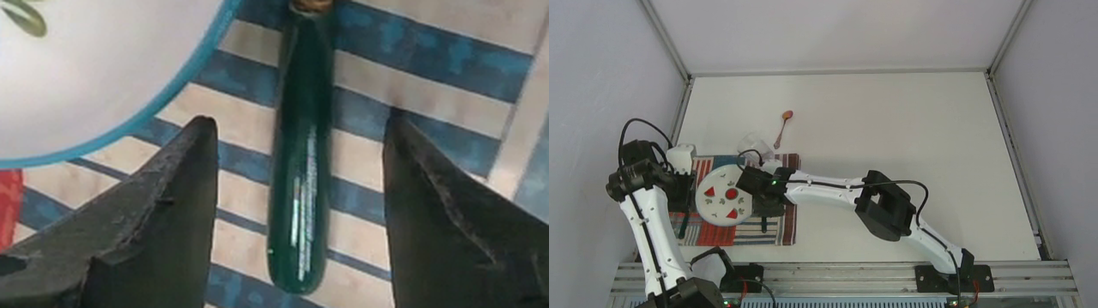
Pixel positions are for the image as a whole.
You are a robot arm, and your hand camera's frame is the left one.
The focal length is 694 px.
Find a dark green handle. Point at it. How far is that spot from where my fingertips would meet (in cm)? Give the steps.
Where the fingertips would meet: at (300, 128), depth ≈ 14.9 cm
Dark green handle: at (303, 160), depth ≈ 15.4 cm
Ahead = object depth − fingertip depth = 15.4 − 14.9 = 0.5 cm
Right of the fingertips ≈ 0.1 cm
Down from the fingertips ≈ 0.7 cm
Straight-line distance = √(ahead² + right² + down²) = √(0.5² + 0.1² + 0.7²) = 0.9 cm
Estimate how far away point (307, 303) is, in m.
0.182
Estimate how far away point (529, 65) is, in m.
0.133
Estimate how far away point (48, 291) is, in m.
0.060
